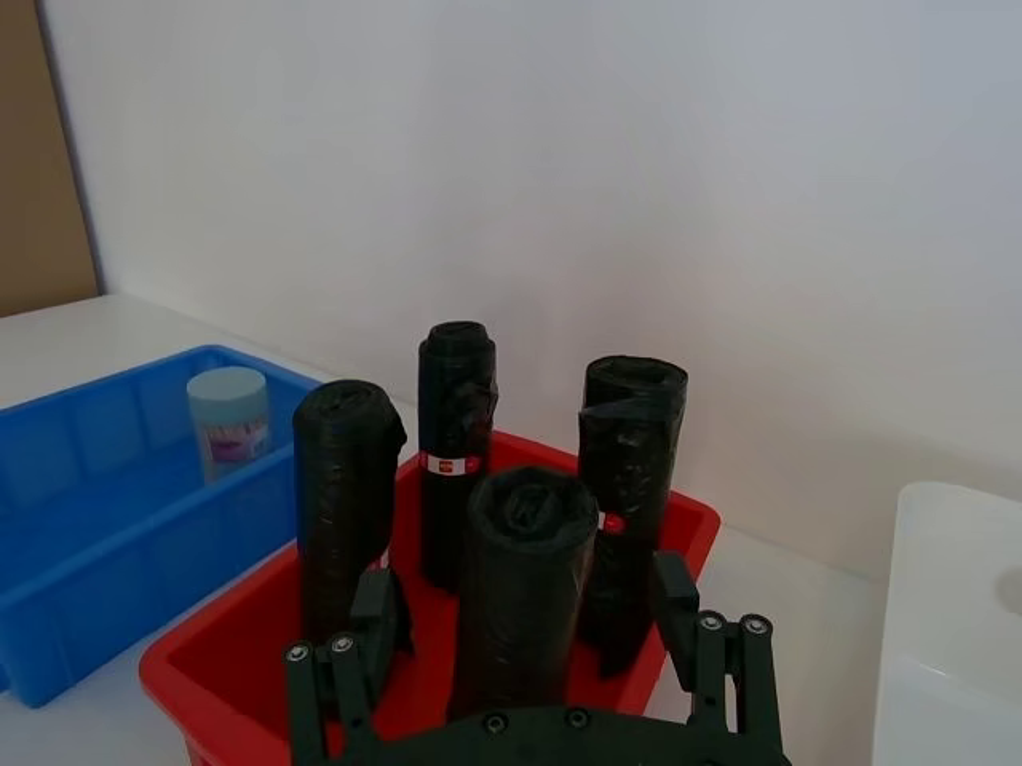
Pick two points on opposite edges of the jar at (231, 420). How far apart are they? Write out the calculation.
Physical size ≈ 4.7 cm
Edges: (195, 429), (268, 412)
Size in the image = √((268 − 195)² + (429 − 412)²) = 75 px
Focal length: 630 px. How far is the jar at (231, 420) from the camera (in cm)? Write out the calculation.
Depth = focal length × physical size ÷ size in the image = 630 × 4.7 ÷ 75 = 39.5 cm
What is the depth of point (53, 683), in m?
0.291
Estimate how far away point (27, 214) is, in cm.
68.7
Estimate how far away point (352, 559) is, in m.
0.255
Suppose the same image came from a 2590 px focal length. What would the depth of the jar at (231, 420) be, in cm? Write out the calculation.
Depth = focal length × physical size ÷ size in the image = 2590 × 4.7 ÷ 75 = 162.3 cm
